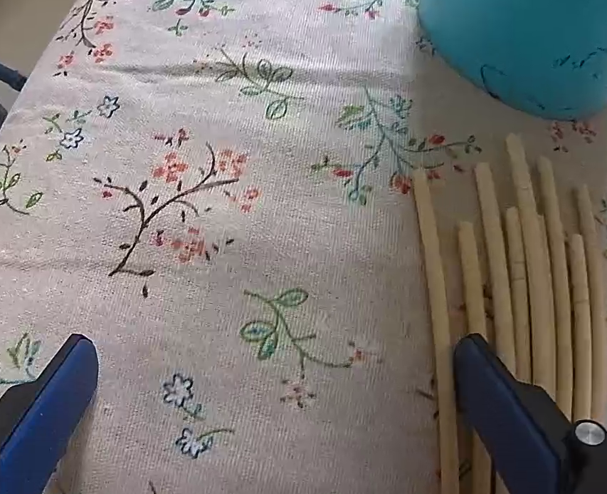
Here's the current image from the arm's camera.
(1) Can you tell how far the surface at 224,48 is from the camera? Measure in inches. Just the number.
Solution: 6.2
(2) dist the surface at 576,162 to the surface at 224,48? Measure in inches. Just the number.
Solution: 5.7
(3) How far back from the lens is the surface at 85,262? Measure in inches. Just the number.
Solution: 4.9
